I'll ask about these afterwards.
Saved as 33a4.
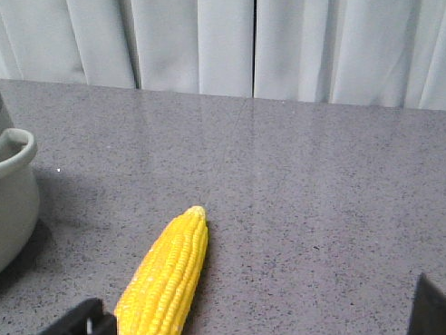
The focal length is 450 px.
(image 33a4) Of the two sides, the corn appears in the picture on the left.
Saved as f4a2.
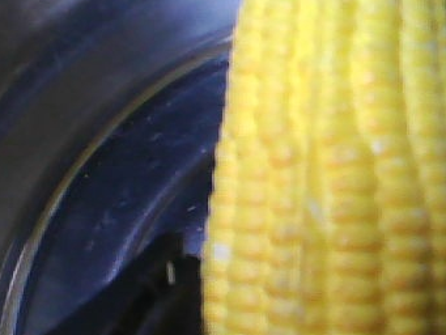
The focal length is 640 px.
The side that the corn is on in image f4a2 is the right.
